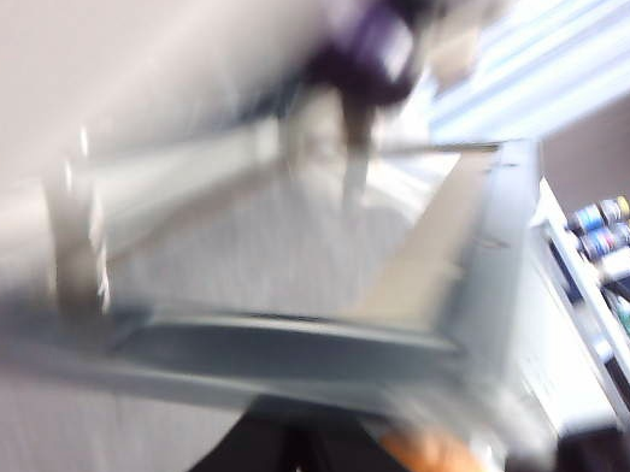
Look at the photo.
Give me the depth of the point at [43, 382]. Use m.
About 0.225 m

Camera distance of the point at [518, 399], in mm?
About 150 mm

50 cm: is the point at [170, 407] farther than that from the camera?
No

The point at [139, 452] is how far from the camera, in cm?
About 24.7 cm

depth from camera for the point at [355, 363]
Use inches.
About 4.5 in

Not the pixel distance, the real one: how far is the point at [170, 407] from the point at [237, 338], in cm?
About 17.5 cm

